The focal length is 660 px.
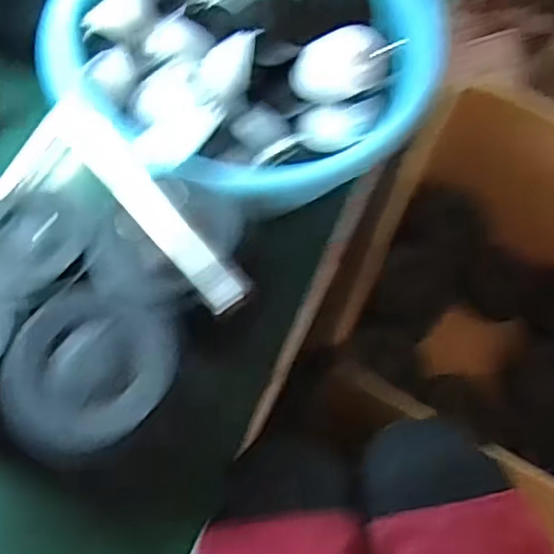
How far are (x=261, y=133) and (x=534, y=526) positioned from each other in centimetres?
45.5

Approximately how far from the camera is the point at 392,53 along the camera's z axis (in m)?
0.678

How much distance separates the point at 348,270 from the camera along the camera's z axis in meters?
0.760

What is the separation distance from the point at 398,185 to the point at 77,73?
401 millimetres

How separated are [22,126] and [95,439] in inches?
18.77

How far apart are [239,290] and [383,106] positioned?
32.9cm

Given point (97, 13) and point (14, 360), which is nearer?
point (14, 360)

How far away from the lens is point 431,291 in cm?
117.5

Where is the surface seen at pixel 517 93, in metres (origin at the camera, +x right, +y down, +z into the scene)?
(0.449, -0.345, 1.267)

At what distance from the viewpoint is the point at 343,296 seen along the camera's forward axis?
75.5cm

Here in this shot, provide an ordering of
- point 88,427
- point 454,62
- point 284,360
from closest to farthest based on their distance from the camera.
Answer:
point 88,427
point 284,360
point 454,62

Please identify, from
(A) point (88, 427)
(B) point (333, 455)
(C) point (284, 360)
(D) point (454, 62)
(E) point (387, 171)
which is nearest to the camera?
(A) point (88, 427)

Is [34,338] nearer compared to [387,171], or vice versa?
[34,338]

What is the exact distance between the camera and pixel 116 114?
0.660m

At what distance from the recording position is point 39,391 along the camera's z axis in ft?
1.514

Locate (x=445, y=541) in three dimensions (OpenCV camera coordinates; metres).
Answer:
(0.131, 0.207, 0.533)

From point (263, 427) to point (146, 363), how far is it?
23.2 centimetres

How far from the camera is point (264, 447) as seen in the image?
0.665 m

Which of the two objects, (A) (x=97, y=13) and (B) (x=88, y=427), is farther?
(A) (x=97, y=13)

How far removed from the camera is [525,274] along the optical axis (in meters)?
1.174

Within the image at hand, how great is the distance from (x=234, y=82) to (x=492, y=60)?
0.807 meters

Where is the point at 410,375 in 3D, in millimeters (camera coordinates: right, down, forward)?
(216, 161, 1095)

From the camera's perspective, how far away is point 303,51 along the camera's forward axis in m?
0.654
